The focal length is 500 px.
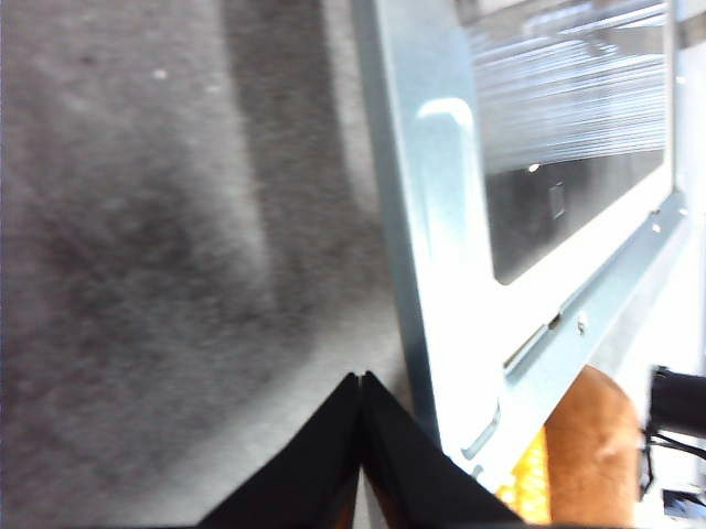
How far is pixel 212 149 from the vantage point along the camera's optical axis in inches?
4.44

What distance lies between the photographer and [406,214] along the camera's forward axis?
118mm

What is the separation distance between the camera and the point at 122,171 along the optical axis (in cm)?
9.8

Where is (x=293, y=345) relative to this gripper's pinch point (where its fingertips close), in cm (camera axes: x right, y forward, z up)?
(-1.9, 1.2, 0.8)

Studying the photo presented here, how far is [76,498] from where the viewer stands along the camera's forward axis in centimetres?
9.5

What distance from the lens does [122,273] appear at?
0.325ft

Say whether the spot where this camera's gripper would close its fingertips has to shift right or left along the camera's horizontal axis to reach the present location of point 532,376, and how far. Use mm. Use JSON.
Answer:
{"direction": "right", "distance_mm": 49}

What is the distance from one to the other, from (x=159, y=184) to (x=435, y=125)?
0.07m

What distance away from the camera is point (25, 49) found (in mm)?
84

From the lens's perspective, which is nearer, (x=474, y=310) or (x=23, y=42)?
(x=23, y=42)

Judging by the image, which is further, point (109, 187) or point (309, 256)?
point (309, 256)

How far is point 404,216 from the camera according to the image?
11.8 centimetres

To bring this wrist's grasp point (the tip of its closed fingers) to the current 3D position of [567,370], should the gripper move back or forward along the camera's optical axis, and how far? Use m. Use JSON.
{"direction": "forward", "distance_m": 0.040}

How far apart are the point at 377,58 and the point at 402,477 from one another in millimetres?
96

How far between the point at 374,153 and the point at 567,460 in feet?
0.53

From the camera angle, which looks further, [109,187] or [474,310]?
[474,310]

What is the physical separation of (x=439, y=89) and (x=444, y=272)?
51 mm

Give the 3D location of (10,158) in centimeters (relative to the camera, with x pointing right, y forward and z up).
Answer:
(-5.8, 8.3, 1.8)

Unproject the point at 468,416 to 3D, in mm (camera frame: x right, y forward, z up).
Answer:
(26, 122, -37)

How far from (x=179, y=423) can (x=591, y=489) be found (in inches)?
6.86

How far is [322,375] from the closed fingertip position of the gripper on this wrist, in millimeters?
24

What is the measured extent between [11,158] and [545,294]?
0.15 metres

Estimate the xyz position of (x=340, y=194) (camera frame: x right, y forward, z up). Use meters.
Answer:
(-0.006, 0.146, 0.021)

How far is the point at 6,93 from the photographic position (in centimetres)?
8.2

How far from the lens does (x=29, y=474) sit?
8.8cm

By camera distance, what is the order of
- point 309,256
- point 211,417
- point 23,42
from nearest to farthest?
point 23,42
point 211,417
point 309,256

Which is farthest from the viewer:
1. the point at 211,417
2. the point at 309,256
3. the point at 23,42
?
the point at 309,256
